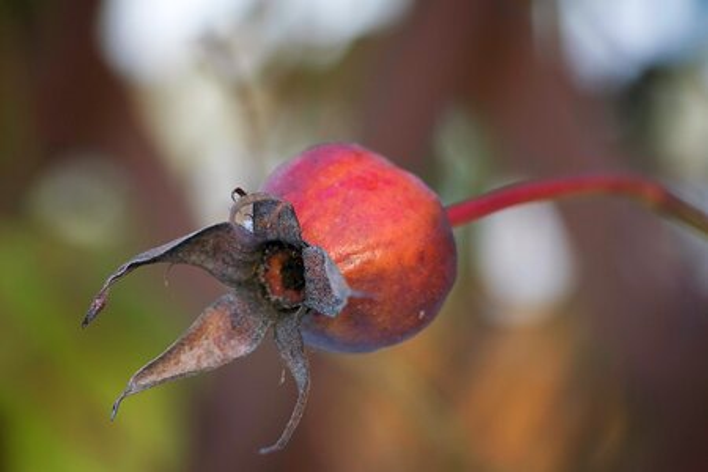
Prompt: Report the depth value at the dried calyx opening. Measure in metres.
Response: 0.139 m

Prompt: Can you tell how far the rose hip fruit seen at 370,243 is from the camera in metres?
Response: 0.134 m

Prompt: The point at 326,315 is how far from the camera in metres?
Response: 0.132 m

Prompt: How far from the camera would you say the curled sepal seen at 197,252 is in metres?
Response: 0.137 m

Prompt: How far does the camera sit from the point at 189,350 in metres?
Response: 0.134 m

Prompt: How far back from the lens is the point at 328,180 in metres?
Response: 0.137 m

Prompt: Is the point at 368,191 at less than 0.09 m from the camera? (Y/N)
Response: N

